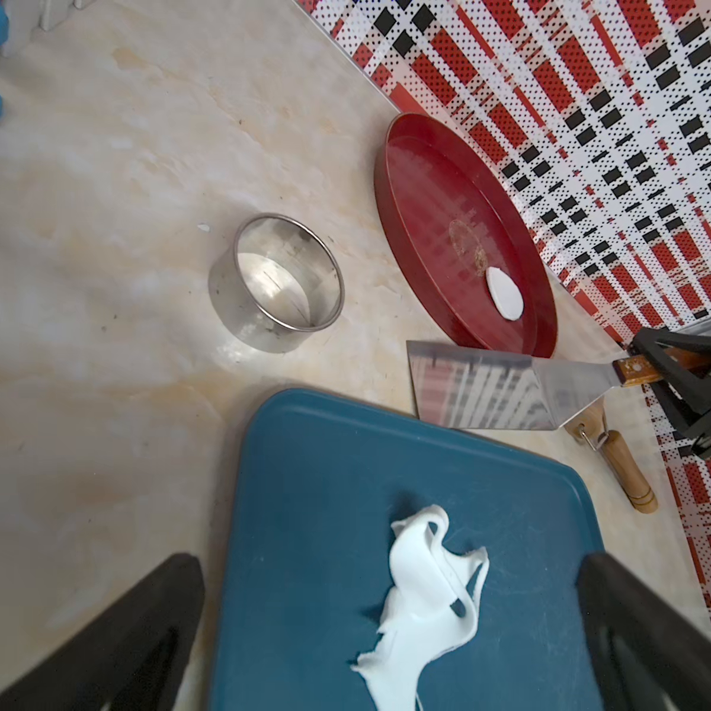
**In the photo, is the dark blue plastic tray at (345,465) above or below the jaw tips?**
above

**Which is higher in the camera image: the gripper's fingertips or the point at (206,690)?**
the gripper's fingertips

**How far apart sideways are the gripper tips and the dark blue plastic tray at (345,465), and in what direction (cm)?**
left by 2.3 centimetres

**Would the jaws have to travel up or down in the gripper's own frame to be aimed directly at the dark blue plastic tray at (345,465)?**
down

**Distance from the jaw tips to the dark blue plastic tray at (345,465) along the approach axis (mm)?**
about 118 millimetres

